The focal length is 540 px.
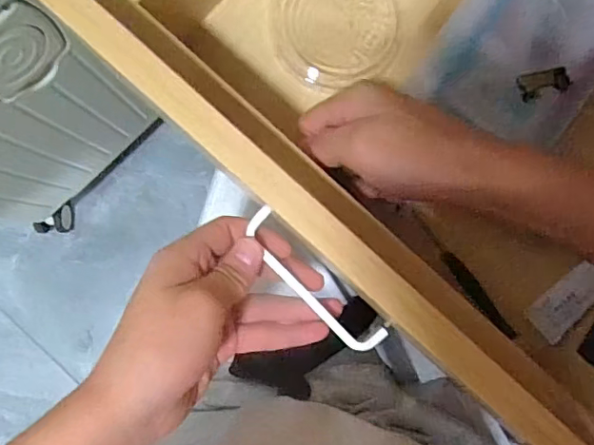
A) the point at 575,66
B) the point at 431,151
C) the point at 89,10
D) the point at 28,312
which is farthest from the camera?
the point at 28,312

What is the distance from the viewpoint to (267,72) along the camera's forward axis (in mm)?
368

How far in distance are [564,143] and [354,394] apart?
241 millimetres

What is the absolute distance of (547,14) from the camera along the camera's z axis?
14.41 inches

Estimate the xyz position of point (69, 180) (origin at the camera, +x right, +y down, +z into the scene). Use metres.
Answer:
(-0.343, -0.063, 0.823)

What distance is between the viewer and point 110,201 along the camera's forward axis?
3.147 ft

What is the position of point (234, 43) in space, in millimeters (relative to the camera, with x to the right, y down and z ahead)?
(-42, -120, 368)

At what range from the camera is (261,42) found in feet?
1.209

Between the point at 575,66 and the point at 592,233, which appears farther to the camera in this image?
the point at 575,66

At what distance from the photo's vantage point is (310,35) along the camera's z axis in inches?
14.58

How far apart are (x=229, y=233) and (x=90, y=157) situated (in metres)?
0.562

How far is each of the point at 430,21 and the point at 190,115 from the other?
20.7cm

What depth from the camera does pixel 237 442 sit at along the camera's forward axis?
295 mm

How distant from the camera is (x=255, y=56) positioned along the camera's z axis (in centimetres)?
36.8

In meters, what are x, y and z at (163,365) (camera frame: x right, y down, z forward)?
(-0.063, 0.068, 0.257)

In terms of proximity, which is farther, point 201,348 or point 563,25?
point 563,25

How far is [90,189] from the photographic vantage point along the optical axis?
0.952 m

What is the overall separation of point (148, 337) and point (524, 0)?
1.058ft

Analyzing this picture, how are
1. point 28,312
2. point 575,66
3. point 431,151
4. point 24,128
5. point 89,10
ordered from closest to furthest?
point 89,10
point 431,151
point 575,66
point 24,128
point 28,312

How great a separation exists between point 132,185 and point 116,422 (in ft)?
2.489

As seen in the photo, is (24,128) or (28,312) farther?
(28,312)

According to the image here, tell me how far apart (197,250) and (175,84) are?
94 mm

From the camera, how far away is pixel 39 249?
946 mm
